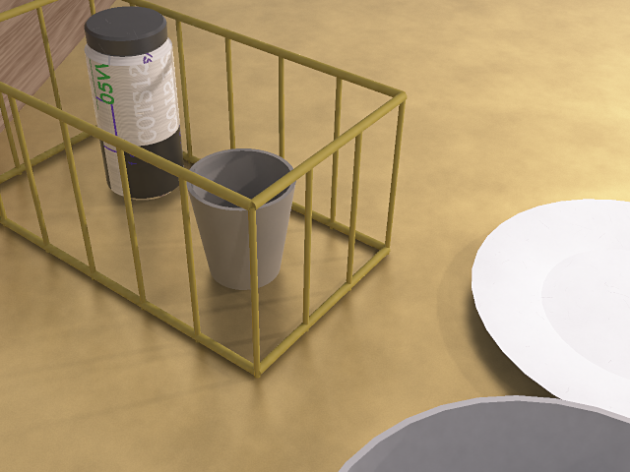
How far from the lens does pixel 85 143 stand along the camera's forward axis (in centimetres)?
71.5

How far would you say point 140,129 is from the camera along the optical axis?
23.64 inches

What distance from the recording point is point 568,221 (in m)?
0.619

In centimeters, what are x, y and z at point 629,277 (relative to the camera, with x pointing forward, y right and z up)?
(58.0, 23.2, -3.1)

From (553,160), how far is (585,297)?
0.616 feet

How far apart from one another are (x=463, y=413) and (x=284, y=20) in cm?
69.0

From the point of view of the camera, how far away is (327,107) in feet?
2.547

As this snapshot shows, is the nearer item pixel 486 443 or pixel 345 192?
pixel 486 443

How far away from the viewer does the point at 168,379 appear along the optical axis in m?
0.499

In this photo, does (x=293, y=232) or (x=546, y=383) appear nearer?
(x=546, y=383)

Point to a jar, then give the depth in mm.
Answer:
(135, 95), 583 mm

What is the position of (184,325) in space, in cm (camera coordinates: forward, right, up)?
(52.6, -8.7, -6.0)

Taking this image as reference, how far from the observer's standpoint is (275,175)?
56.5 cm

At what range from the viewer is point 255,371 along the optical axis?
49.8 centimetres

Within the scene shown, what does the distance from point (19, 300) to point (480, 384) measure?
32.1cm

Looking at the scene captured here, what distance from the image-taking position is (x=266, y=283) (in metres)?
0.570

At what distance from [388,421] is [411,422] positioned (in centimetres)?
14.8

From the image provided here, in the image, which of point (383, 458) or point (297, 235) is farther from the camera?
point (297, 235)
